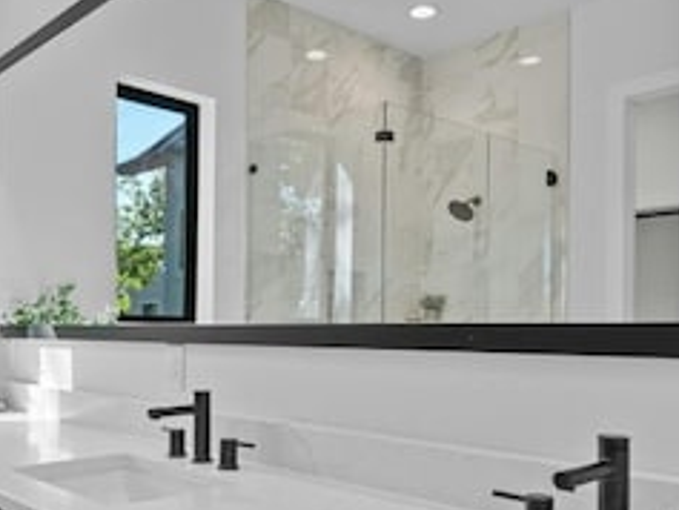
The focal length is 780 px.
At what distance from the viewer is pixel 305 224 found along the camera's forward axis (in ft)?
5.24

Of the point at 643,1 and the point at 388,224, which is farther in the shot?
the point at 388,224

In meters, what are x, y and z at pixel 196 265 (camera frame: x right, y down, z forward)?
(-0.35, 0.03, 1.85)

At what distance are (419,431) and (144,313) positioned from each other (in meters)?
0.93

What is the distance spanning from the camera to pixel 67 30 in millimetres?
2346

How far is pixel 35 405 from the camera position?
2.40m

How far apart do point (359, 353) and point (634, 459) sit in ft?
1.76

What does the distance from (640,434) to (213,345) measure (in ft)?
3.27

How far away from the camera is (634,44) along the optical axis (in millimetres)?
1128

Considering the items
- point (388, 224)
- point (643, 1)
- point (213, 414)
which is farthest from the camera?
point (213, 414)

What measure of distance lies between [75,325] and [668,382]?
1.72m

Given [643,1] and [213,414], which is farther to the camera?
[213,414]

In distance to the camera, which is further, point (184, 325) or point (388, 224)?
point (184, 325)

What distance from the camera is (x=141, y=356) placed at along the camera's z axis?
6.61ft

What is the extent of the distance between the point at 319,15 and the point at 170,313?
2.63ft

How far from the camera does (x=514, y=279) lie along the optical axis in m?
1.23

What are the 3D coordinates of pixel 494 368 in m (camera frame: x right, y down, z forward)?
(0.24, 0.19, 1.25)

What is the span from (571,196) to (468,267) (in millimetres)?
211

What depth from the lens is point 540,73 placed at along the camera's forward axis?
1.21 metres

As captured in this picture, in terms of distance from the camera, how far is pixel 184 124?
1892 mm

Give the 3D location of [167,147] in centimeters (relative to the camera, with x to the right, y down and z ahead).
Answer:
(-44, -26, 192)

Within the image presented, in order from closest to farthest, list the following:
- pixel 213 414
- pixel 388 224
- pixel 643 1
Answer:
1. pixel 643 1
2. pixel 388 224
3. pixel 213 414

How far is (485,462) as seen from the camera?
1.20 m
